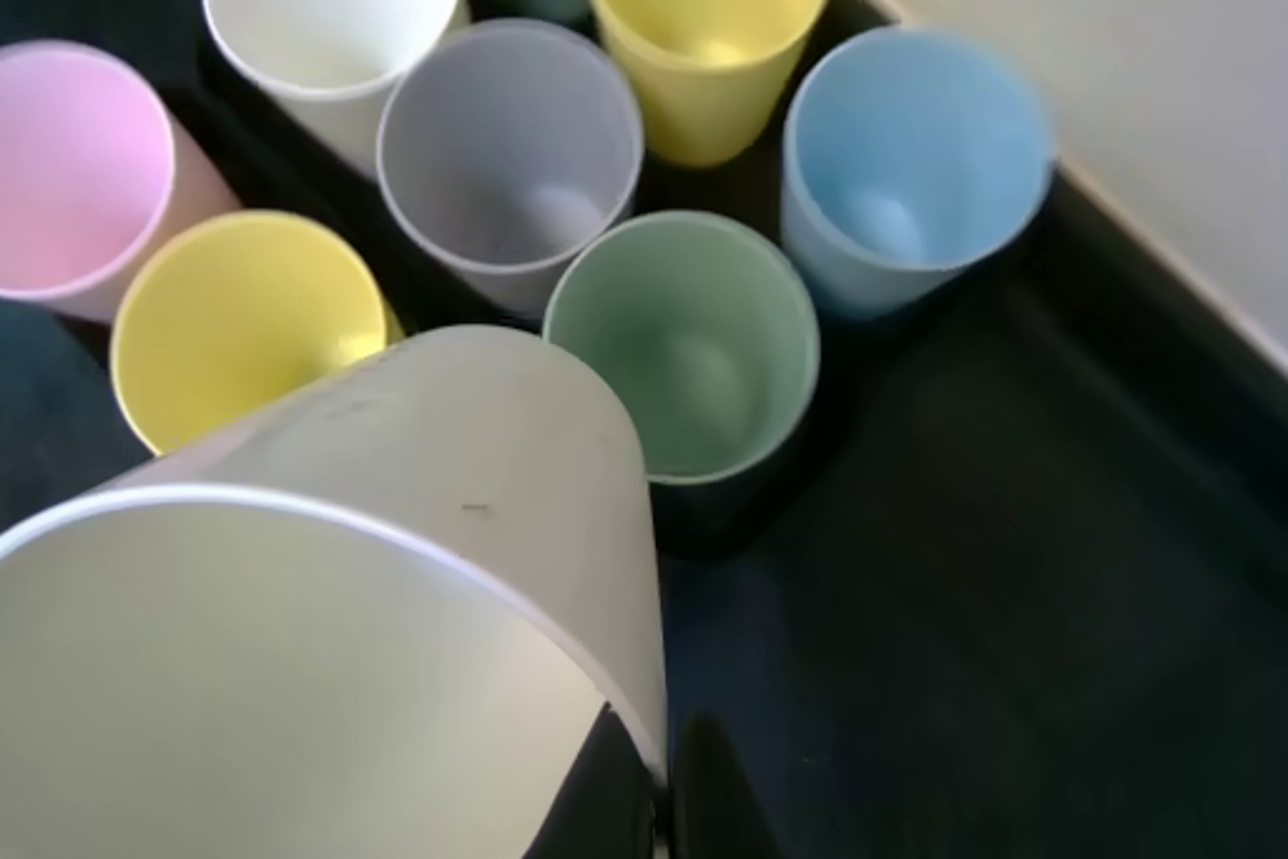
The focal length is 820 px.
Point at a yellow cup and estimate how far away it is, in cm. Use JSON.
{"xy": [247, 317], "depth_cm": 25.2}
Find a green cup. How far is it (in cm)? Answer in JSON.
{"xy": [681, 340], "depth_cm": 31.2}
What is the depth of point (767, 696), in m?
0.31
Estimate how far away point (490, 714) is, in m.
0.14
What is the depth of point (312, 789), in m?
0.12
